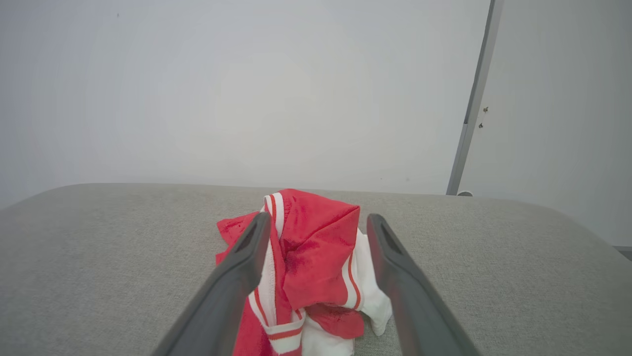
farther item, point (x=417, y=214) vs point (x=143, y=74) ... point (x=143, y=74)
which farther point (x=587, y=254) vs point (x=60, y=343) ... point (x=587, y=254)
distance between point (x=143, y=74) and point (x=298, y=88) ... 37.4 centimeters
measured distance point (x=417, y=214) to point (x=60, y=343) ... 43.9 centimeters
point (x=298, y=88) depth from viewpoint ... 56.0 centimeters
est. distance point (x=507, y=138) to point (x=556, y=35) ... 22.1 centimeters
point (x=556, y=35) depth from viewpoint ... 47.0 centimeters
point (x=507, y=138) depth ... 57.8 centimeters
